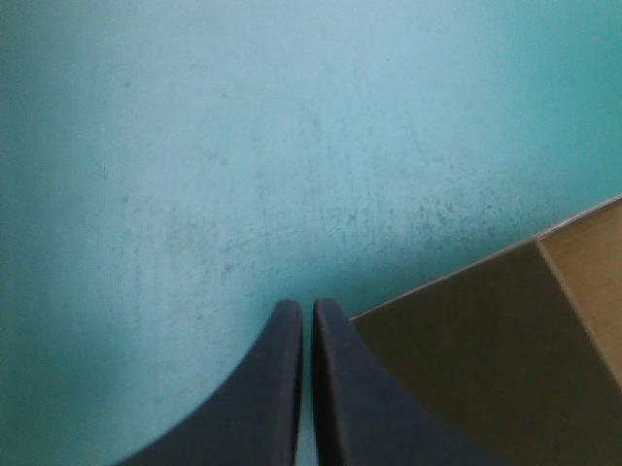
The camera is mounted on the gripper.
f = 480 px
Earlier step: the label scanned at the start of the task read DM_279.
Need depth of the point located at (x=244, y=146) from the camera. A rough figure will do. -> Approx. 35 centimeters
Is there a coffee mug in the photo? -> No, there isn't.
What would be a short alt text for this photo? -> Dark gripper tips beside a dark brown flat-sided object
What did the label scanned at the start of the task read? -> The label read DM_279.
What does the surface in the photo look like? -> It is a plain, blue-green surface with a slightly speckled or worn look.
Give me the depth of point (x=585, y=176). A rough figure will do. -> Approx. 53 centimeters
